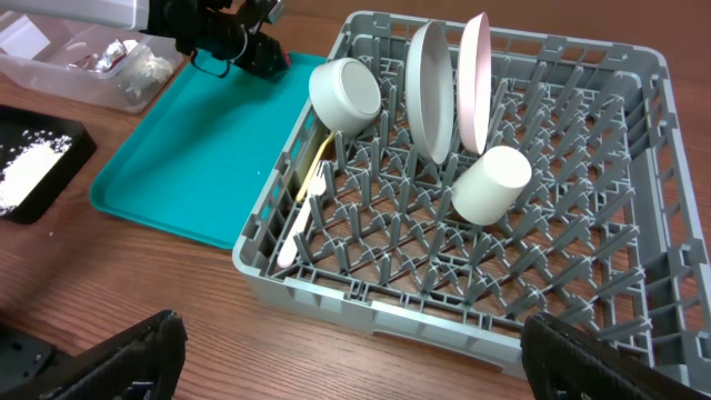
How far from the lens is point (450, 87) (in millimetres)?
548

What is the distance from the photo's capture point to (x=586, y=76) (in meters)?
0.589

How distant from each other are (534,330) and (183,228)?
528mm

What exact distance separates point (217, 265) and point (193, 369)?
13.3cm

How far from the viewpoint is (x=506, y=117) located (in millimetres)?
608

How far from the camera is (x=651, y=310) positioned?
0.411 meters

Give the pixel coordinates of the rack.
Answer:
(367, 300)

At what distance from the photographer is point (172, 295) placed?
0.481 m

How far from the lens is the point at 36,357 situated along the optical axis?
0.424m

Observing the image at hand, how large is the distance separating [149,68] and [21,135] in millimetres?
261

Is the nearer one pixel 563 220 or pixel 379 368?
pixel 379 368

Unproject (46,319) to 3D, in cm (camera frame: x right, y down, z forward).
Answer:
(-40.8, 16.1, 47.5)

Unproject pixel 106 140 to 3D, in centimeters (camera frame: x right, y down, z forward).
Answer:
(-43.7, -10.3, 63.4)

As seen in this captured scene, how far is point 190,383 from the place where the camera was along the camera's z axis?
423mm

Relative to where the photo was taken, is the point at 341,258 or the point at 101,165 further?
the point at 101,165

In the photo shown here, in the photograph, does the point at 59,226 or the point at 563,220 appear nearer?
the point at 563,220

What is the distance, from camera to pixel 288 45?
0.745 m

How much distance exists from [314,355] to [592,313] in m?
0.322
